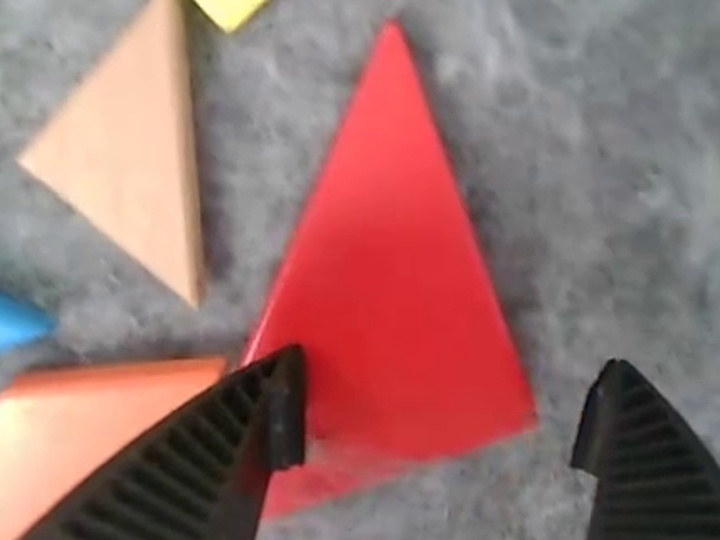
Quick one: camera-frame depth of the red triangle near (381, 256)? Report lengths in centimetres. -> 12 centimetres
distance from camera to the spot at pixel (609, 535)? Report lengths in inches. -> 3 inches
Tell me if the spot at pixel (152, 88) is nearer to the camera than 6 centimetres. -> No
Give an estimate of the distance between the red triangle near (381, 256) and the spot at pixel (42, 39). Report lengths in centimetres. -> 6 centimetres
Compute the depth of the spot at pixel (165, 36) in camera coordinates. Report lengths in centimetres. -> 10 centimetres
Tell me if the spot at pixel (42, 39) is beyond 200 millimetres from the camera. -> No
